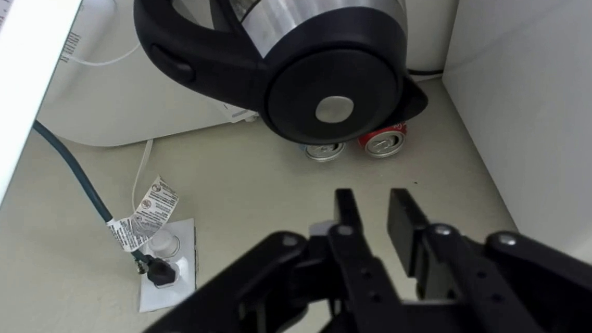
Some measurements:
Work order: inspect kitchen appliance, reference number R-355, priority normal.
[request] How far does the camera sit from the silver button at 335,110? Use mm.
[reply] 260mm from the camera.
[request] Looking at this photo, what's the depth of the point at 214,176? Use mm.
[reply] 541mm.
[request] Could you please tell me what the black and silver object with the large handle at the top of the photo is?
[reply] An electric kettle
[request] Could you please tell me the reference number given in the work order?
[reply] The reference number in the work order is R-355.
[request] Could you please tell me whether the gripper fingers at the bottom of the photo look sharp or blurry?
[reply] The gripper fingers look somewhat blurry.
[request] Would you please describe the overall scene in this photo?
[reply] A black and silver kettle is seen from above over a pale surface, with two drink cans partly hidden behind it. On the left, a dark cord with a white printed label runs to a plug in a white socket plate. Black gripper fingers reach in from the bottom, and there are white surfaces around the edges.
